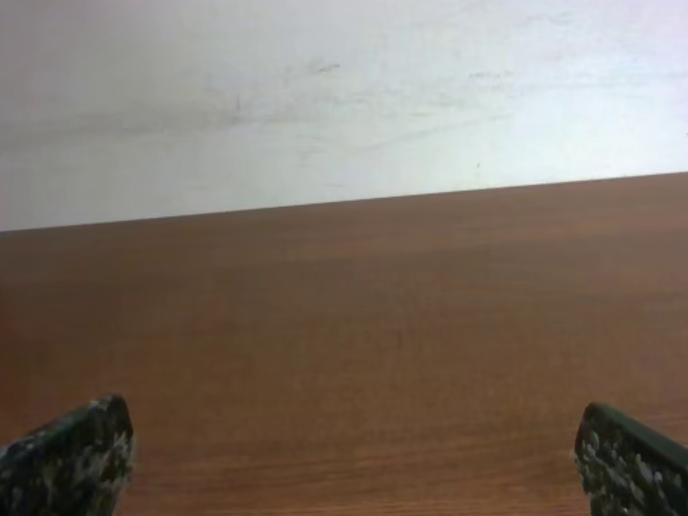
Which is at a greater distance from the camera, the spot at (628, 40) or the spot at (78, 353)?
The spot at (628, 40)
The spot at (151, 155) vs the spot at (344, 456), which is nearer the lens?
The spot at (344, 456)
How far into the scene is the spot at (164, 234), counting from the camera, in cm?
60.2 cm
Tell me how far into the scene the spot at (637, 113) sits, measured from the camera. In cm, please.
55.7 cm
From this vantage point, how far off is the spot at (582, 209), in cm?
52.9 cm
